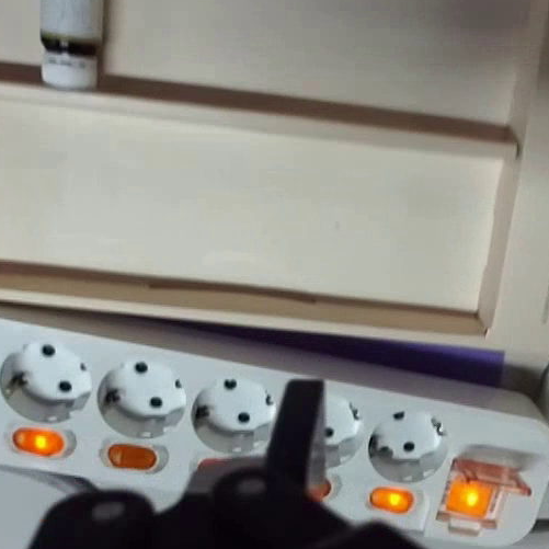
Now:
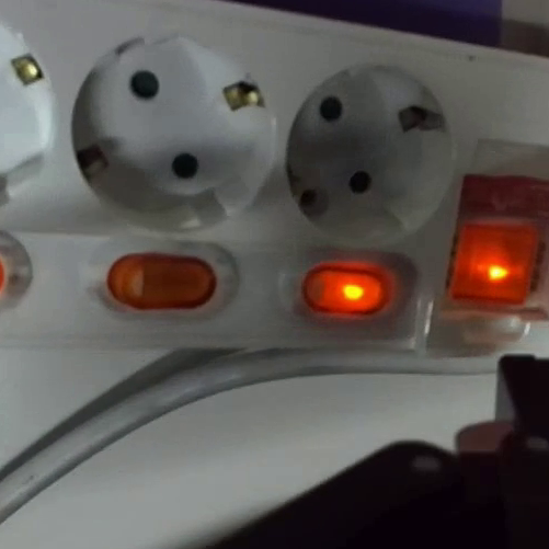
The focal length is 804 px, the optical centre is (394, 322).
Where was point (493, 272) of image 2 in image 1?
[469, 501]
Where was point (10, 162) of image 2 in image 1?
[257, 425]
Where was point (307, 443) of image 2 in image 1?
out of view
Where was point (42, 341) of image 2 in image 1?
hidden
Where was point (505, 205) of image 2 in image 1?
[475, 473]
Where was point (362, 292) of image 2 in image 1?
[398, 501]
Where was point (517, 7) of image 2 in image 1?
[514, 359]
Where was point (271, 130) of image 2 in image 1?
[364, 431]
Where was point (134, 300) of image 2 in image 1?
hidden
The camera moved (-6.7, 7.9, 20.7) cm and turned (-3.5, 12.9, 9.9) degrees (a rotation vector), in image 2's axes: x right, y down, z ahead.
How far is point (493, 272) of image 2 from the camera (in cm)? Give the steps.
Match in image 1: (469, 501)
Lens distortion: small
Corrected for the turn = (469, 501) rotated by (3.5, -12.9, -9.9) degrees = (313, 450)
Shift in x = 313 - 493 = -180 px
Pixels from centre = 313 - 394 = -81 px
Depth = (focal length * move right - pixels from centre * move ahead) / shift = (804 * (-6.7) - (-81) * 20.7) / (-180) = (-5386.8 - (-1676.7)) / (-180) = -3710.1 / (-180) = 20.6 cm
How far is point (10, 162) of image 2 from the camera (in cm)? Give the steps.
Match in image 1: (257, 425)
Lens distortion: small
Corrected for the turn = (257, 425) rotated by (3.5, -12.9, -9.9) degrees = (80, 420)
Shift in y = 420 - 162 = 258 px
Pixels from centre = 420 - 322 = 98 px
Depth = (focal length * move down - pixels from centre * move ahead) / shift = (804 * 7.9 - 98 * 20.7) / 258 = (6351.6 - 2028.6) / 258 = 4323 / 258 = 16.8 cm
